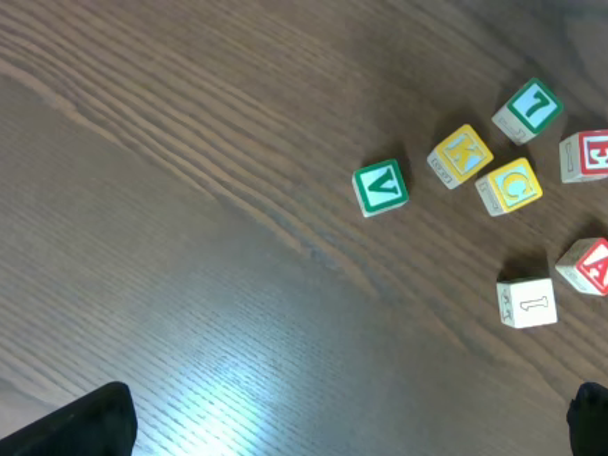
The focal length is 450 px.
Query: From the camera's view, would pushing the green-marked cube seen at (380, 189) on its left side make it slide toward the red-lettered block seen at (593, 266)?
Result: yes
Query: Looking at a transparency of this image from its reverse side, is the white cube seen at (526, 296) to the right or left?
Result: left
Query: Which appears later when sweeping across the photo from left to right, the green-marked cube seen at (380, 189) or the red-lettered block seen at (593, 266)?
Result: the red-lettered block
Query: Which sideways error, left or right from the camera's view, does the white cube seen at (526, 296) have when the gripper is the reference?
Result: right
